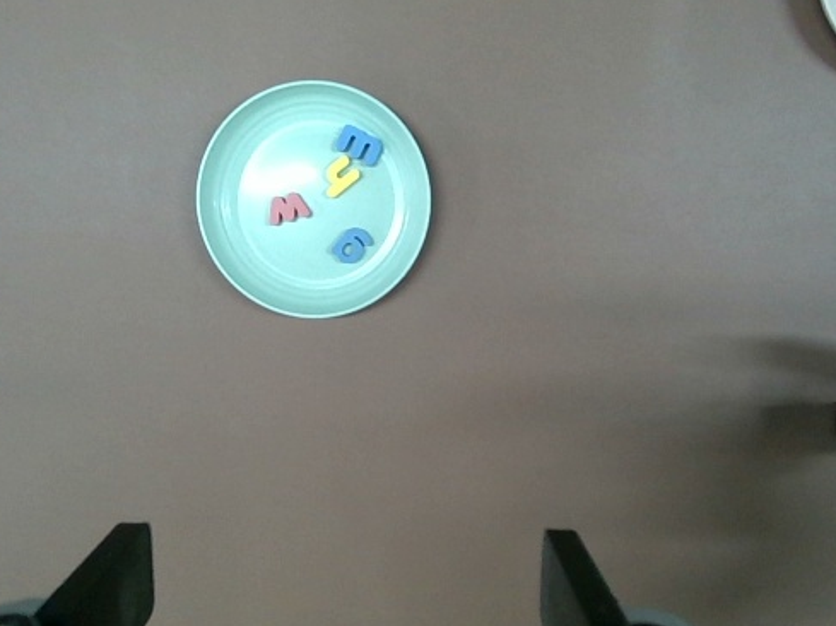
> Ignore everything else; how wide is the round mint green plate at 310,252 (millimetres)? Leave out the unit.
199
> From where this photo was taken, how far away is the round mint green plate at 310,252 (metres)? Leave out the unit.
0.589
